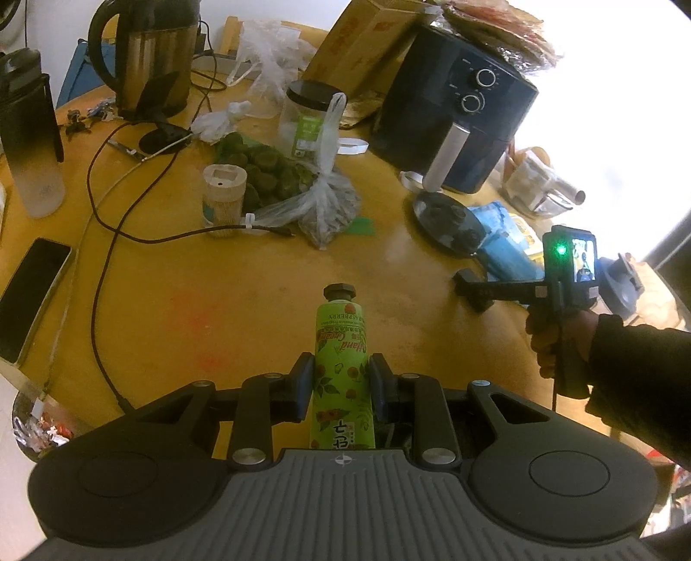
The z-distance from the camera to pixel [146, 277] is 10.9 inches.
The Euclidean distance from pixel [117, 153] to pixel [234, 250] measures 9.5 inches.
Pixel [204, 313] is at a depth of 11.3 inches.
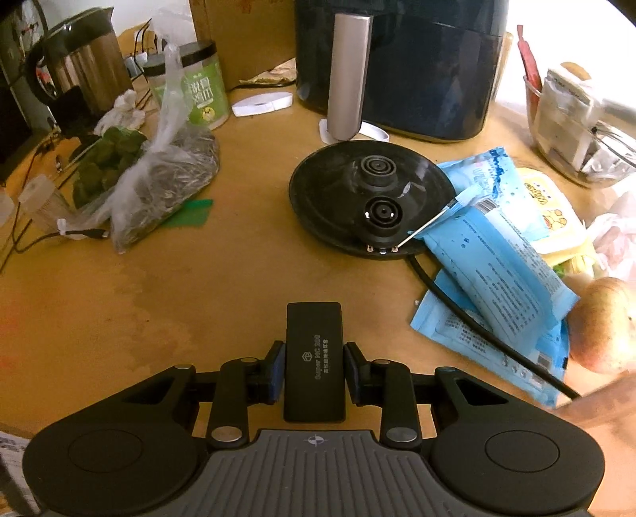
The z-distance from the camera to pixel [190, 260] is 8.1 inches.
The Euclidean distance from pixel [536, 145] to pixel [255, 197] measures 15.4 inches.
Pixel [273, 231] is at a depth of 8.7 inches.
